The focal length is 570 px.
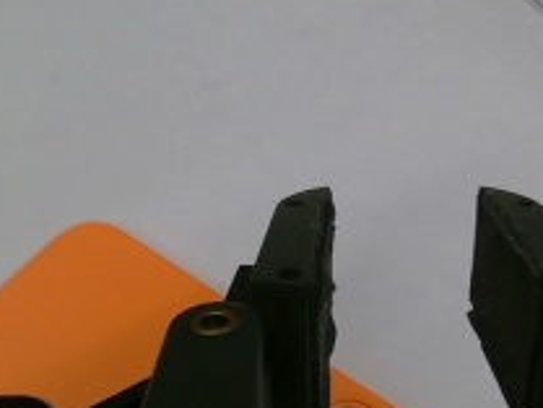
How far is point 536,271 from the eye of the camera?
0.245 ft

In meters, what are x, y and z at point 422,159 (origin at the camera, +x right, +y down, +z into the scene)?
(0.064, -0.019, 0.233)

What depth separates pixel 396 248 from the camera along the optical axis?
0.21 metres

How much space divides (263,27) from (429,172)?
11.0 cm

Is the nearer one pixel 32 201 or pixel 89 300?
pixel 89 300

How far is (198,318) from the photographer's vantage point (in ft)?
0.25

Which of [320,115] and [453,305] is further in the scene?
[320,115]

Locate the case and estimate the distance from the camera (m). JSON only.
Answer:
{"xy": [79, 315], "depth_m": 0.184}

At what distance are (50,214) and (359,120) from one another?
0.13m

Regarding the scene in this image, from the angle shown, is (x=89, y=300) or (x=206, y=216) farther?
(x=206, y=216)

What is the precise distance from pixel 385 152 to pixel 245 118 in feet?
0.20

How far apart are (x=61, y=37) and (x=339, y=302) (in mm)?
175

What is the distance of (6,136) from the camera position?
241 millimetres

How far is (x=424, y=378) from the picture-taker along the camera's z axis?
7.12 inches

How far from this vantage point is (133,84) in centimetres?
25.7

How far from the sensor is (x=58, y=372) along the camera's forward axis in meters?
0.17

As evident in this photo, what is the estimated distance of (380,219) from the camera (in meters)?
0.22

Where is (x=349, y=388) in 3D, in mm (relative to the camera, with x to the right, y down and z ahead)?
(24, 56, 168)
